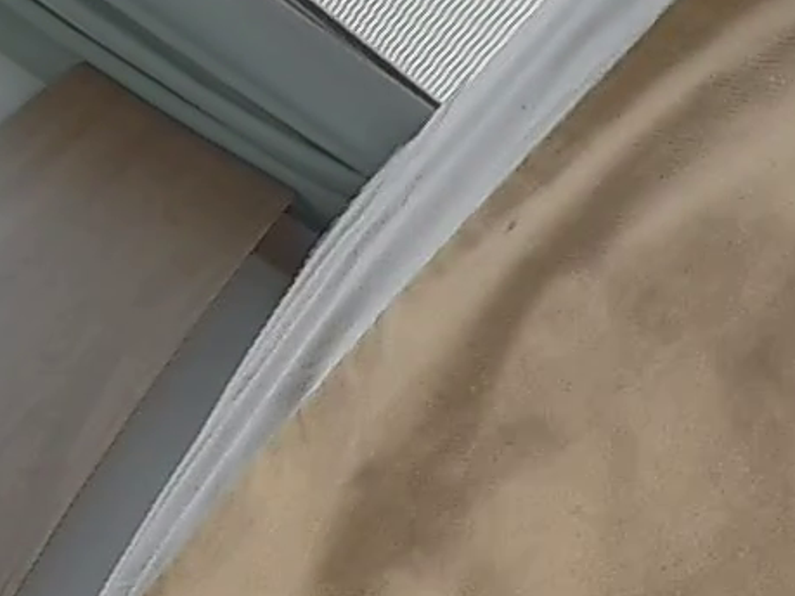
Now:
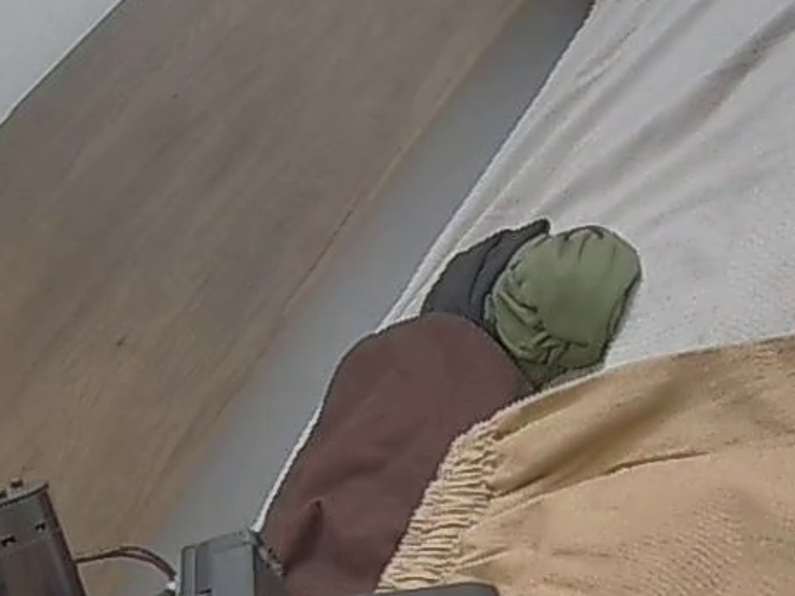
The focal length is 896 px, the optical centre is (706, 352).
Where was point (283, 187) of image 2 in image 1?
out of view
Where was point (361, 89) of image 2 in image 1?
[12, 440]
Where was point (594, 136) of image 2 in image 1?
[202, 481]
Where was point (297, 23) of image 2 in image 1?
out of view
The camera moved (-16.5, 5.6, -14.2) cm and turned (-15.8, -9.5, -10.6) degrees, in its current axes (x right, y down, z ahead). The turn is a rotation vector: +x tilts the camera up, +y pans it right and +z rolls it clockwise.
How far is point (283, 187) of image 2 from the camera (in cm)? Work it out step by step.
In image 1: out of view, so can't triangulate
Depth ≈ 99.0 cm
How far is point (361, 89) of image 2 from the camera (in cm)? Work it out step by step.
In image 1: (12, 440)
Lens distortion: too large to triangulate
Depth ≈ 107.5 cm
